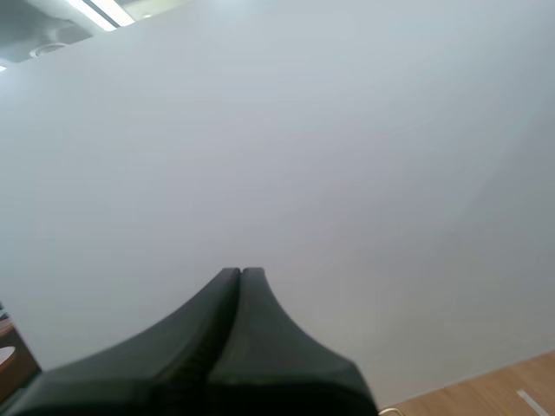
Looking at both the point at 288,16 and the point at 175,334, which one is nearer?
the point at 175,334

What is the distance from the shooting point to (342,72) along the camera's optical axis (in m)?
0.52

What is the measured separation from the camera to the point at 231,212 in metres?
0.56

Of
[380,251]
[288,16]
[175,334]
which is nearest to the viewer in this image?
[175,334]

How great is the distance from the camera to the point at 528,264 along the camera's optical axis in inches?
24.05

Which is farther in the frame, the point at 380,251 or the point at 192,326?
the point at 380,251

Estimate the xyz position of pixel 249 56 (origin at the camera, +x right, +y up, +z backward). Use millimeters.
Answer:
(-52, 228, -508)

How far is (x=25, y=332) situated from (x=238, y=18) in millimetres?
625

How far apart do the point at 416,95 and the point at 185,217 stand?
1.393 feet

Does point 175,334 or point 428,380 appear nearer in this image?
point 175,334

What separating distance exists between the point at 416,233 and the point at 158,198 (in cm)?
44.1

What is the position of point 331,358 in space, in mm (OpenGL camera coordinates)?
(9, -28, -63)

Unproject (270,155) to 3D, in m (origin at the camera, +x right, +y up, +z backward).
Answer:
(-0.020, 0.083, -0.543)

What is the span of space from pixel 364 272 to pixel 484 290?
230 millimetres

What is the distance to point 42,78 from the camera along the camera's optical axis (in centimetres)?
49.4

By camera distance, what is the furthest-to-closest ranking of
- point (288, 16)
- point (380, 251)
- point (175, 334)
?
point (380, 251) → point (288, 16) → point (175, 334)

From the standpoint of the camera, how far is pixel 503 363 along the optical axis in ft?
2.12

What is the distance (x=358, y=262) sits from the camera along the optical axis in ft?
1.94

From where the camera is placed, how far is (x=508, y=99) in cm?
55.5

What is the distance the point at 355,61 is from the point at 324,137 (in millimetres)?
125

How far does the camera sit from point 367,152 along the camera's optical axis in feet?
1.82

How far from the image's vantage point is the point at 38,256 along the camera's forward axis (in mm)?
548

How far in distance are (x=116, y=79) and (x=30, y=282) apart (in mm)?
365
